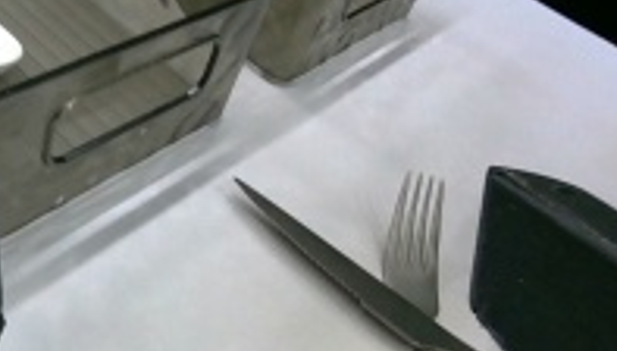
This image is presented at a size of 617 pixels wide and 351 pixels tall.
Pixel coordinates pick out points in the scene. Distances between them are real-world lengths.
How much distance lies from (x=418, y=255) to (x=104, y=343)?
144 mm

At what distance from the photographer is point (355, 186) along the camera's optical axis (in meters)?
0.327

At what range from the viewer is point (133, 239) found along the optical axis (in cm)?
25.4

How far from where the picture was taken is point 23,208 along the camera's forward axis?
0.227m

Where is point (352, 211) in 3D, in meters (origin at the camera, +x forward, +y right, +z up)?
(0.314, 0.018, -0.016)

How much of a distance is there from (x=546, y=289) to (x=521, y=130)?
0.337 m

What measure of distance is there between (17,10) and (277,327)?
0.653 feet

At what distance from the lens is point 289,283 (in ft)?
0.889

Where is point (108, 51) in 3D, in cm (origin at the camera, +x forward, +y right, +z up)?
(20.4, -6.2, 3.9)

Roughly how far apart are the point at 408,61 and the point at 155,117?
0.671 ft

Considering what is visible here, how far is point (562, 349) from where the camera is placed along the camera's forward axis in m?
0.089

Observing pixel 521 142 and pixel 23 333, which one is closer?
pixel 23 333

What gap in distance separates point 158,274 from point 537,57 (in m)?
0.335

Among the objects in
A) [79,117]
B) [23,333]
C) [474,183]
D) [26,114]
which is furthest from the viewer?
[474,183]

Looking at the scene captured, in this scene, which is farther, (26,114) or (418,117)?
(418,117)

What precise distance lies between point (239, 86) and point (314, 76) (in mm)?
49

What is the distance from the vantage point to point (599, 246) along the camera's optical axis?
0.083 meters

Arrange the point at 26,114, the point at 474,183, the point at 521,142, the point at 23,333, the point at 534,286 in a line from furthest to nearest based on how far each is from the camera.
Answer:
the point at 521,142
the point at 474,183
the point at 23,333
the point at 26,114
the point at 534,286

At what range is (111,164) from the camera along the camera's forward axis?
260mm

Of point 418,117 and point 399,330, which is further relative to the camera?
point 418,117

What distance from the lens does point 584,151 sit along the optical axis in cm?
42.3

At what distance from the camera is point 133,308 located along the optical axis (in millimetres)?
234

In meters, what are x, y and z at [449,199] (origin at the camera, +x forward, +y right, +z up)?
(0.347, 0.066, -0.011)
